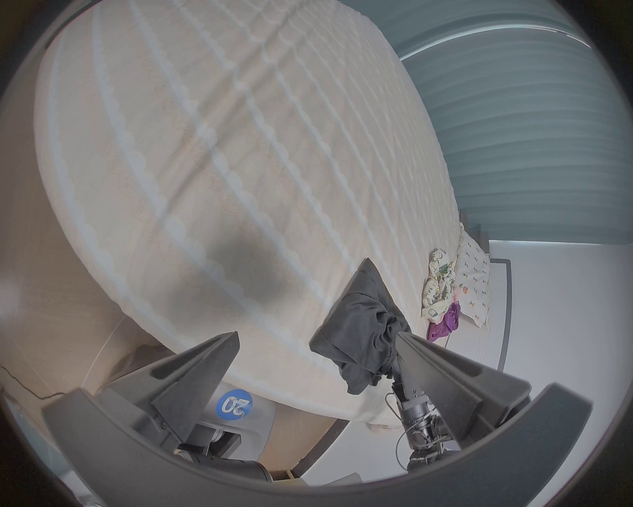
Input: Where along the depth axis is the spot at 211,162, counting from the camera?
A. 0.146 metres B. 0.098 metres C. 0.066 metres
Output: A.
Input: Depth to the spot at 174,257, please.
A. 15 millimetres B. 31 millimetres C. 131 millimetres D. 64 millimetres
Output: C.
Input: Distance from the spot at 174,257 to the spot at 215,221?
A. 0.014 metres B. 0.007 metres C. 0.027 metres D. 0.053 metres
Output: D.
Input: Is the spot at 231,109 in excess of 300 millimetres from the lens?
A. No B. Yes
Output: A.
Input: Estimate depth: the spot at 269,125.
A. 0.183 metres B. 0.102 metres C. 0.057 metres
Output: A.
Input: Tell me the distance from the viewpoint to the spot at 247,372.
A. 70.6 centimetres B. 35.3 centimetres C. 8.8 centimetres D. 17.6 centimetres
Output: D.
